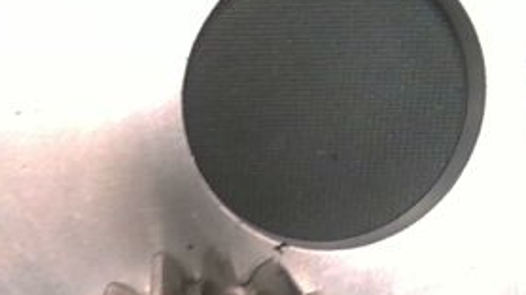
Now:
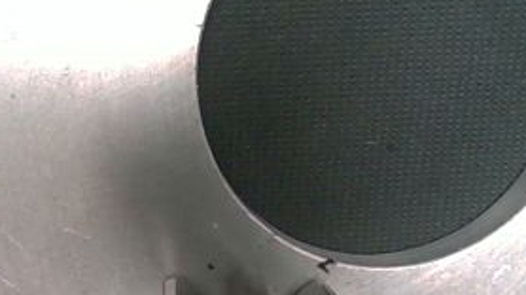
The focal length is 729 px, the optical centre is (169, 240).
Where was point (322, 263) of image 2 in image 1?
[277, 246]
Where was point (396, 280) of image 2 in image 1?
[336, 261]
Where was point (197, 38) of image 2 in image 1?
[184, 67]
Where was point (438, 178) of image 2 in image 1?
[372, 182]
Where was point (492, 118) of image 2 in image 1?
[415, 135]
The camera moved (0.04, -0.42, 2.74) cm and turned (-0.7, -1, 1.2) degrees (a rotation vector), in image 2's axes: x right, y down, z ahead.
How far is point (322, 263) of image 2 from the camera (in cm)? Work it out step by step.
Same point in image 1: (277, 246)
Lens distortion: small
Without the rotation = (277, 246) rotated by (0.7, 1, -1.2) degrees = (290, 235)
Disparity in x = 290 - 322 = -32 px
Pixels from centre = 290 - 169 = 121 px
Depth = (focal length × move right - pixels from centre × move ahead) / disparity = (729 × 0.04 - 121 × 2.74) / (-32) = (29.16 - 331.54) / (-32) = -302.38 / (-32) = 9.4 cm
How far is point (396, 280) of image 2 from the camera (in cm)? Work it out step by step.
Same point in image 1: (336, 261)
Lens distortion: small
Without the rotation = (336, 261) rotated by (0.7, 1, -1.2) degrees = (350, 249)
Disparity in x = 350 - 396 = -46 px
Pixels from centre = 350 - 169 = 181 px
Depth = (focal length × move right - pixels from centre × move ahead) / disparity = (729 × 0.04 - 181 × 2.74) / (-46) = (29.16 - 495.94) / (-46) = -466.78 / (-46) = 10.1 cm
